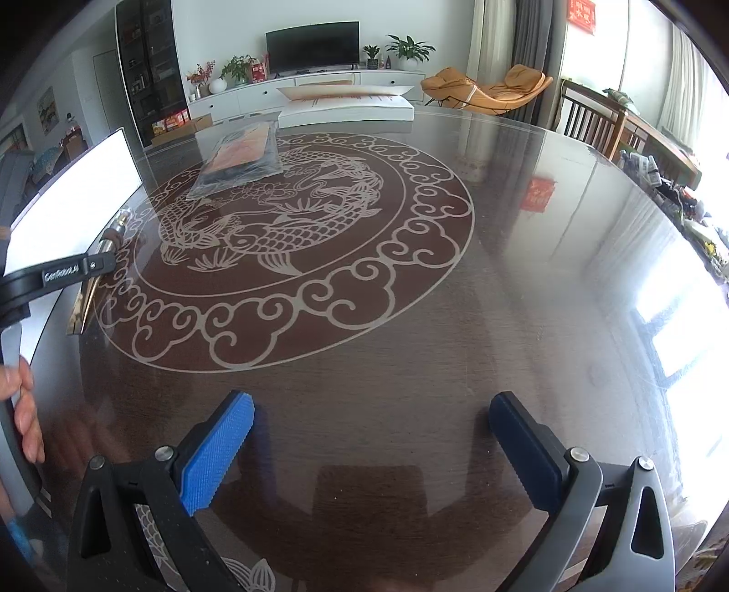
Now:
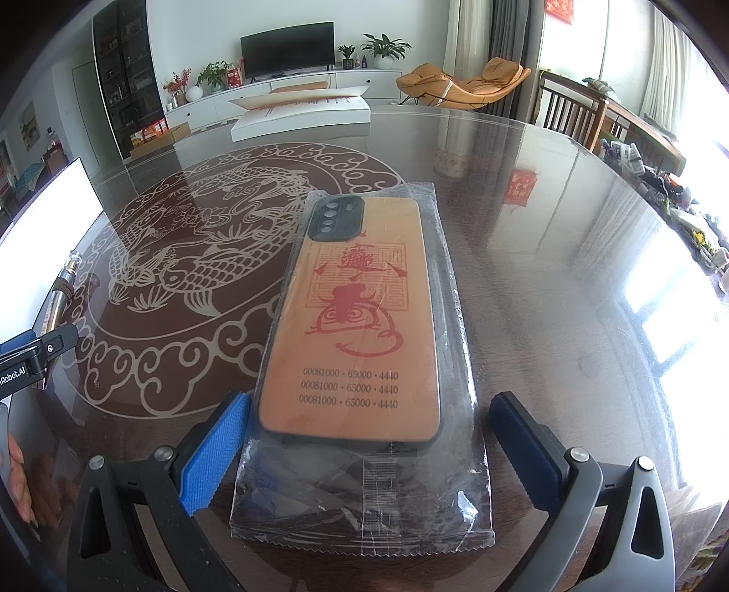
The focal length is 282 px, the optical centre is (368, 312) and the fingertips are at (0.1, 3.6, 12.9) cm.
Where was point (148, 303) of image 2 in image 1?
[213, 263]
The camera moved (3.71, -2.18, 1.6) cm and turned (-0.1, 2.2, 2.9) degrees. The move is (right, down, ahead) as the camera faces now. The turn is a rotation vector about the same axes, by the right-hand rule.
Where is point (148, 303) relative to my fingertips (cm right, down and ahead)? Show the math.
Same point in image 1: (213, 263)
Lens distortion: too large to triangulate
Estimated depth ≈ 14.8 cm
Right of the camera ≈ -15.0 cm
Down from the camera ≈ -0.6 cm
From the fingertips = (right, down, depth) - fingertips = (-15.0, -0.6, 14.8) - (0.1, 3.6, 12.9) = (-15.1, -4.2, 1.9) cm
Between the fingers? no
